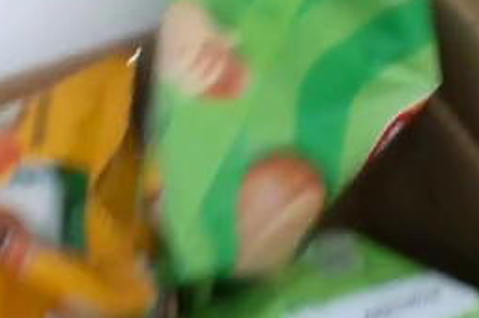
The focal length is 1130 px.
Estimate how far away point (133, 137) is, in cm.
42.9
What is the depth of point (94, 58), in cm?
46.4
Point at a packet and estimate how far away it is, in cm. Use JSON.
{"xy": [352, 313], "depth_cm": 34.5}
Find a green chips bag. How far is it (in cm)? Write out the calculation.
Pixel: (298, 47)
Edges: (161, 27), (434, 40)
Apparent size = √((434 − 161)² + (40 − 27)²) = 273 px
Real size ≈ 9.0 cm
Depth = focal length × real size ÷ apparent size = 1130 × 9.0 ÷ 273 = 37.3 cm
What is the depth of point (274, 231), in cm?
34.5
